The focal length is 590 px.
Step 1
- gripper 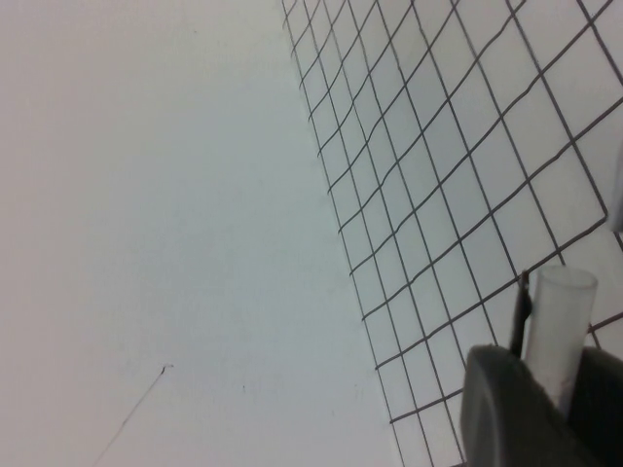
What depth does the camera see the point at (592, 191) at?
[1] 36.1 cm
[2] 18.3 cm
1
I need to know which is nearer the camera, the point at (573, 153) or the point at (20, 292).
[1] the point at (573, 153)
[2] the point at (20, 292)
1
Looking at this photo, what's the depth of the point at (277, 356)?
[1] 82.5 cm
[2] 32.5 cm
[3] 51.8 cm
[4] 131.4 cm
3
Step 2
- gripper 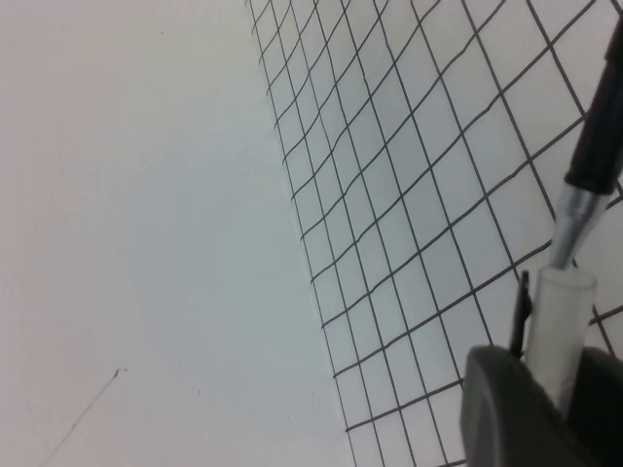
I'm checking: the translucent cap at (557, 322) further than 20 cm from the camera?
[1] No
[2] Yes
1
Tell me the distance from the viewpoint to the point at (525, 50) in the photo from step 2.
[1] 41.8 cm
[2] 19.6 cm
1
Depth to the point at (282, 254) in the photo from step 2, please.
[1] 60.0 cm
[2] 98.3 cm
1
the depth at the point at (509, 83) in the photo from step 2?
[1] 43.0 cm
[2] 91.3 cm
1
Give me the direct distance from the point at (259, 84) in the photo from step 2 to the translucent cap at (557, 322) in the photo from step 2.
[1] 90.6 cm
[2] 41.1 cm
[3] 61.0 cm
3
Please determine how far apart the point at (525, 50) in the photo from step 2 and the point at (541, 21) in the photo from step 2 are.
2.2 cm
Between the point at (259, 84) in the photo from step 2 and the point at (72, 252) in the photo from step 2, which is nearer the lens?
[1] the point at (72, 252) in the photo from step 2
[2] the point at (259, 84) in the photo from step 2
1
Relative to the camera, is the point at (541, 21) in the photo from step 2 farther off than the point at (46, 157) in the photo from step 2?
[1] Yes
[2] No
2
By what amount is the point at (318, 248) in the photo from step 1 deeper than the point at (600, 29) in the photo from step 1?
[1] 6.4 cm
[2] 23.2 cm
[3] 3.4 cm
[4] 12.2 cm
2
